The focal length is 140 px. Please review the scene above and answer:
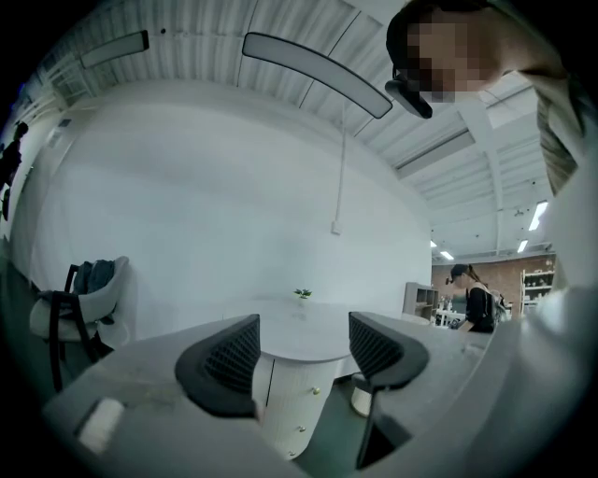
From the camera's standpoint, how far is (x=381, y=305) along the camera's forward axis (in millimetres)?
1142

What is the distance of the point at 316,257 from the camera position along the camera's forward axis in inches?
37.49

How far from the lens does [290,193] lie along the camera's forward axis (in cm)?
94.7

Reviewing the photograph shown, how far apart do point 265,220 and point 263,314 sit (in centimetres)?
55.3

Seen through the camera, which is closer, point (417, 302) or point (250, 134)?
point (250, 134)

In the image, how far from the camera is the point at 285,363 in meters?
0.302

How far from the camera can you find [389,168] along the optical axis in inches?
61.34

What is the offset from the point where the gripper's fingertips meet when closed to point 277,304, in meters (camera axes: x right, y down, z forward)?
(-0.137, 0.277, 0.575)

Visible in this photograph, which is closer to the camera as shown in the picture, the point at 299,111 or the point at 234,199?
the point at 234,199

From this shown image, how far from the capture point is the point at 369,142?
1.375 meters

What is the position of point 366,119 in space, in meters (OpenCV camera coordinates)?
(0.673, -1.265, 1.114)

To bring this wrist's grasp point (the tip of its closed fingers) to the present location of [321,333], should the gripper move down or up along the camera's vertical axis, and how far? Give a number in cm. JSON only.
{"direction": "down", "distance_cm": 24.2}

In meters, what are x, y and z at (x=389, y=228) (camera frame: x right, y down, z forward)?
(0.913, -0.137, 1.333)

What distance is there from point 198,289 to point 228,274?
0.193 meters

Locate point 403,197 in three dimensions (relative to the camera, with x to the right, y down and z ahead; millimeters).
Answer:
(1334, -580, 1577)

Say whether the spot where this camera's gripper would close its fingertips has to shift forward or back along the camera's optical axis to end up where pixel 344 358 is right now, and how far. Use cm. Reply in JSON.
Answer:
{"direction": "forward", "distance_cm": 16.6}

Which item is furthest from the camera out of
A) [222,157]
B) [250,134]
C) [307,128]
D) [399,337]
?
[307,128]

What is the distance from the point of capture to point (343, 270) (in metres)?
1.024

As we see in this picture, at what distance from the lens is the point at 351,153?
4.244 ft

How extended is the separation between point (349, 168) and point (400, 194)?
0.878 metres

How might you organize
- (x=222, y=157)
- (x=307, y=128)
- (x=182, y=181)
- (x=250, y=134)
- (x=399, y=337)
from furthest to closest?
(x=307, y=128)
(x=250, y=134)
(x=222, y=157)
(x=182, y=181)
(x=399, y=337)

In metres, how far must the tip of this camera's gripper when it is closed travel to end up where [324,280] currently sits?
0.883

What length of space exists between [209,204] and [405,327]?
94.6 cm

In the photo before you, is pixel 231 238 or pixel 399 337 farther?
pixel 231 238

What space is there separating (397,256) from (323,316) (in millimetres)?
1182

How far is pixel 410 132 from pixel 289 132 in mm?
1296

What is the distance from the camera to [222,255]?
73.0 centimetres
